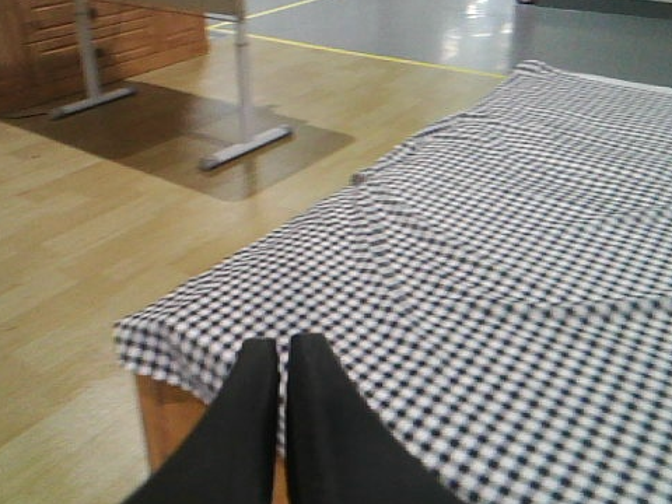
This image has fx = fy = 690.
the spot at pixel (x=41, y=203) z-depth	2288 millimeters
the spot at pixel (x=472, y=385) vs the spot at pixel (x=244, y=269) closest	the spot at pixel (x=472, y=385)
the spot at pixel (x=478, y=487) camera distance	693 millimeters
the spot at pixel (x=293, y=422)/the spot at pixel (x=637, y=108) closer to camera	the spot at pixel (x=293, y=422)
